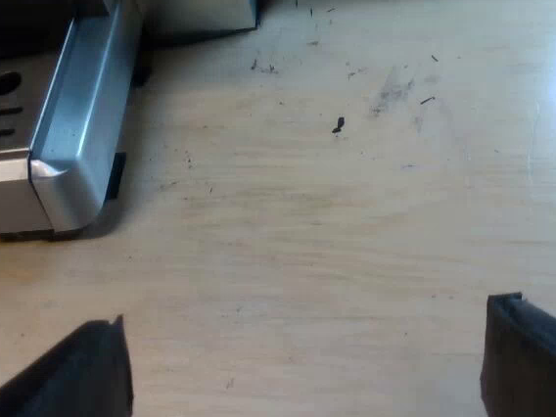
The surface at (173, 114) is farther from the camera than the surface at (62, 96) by 2.1 inches.
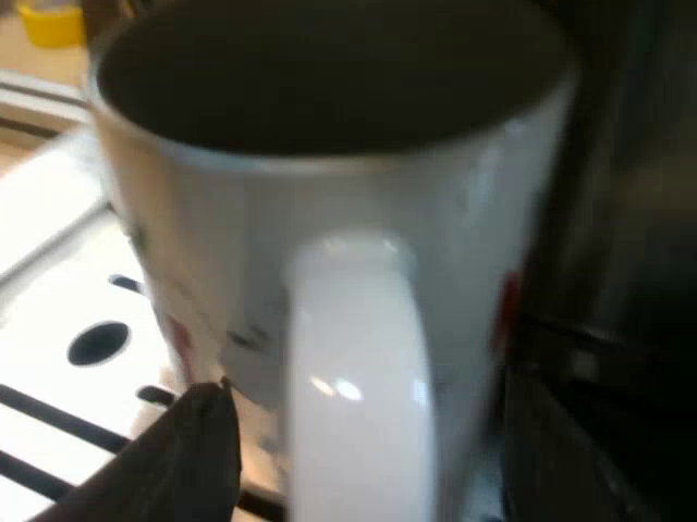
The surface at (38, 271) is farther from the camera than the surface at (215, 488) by 4.3 inches.
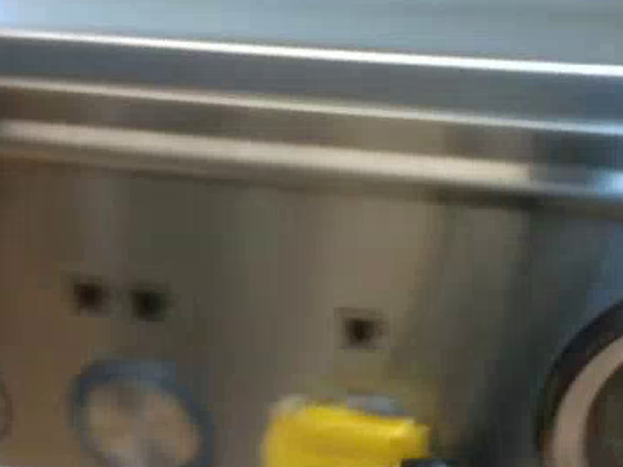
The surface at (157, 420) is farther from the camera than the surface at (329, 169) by 1.0 inches.
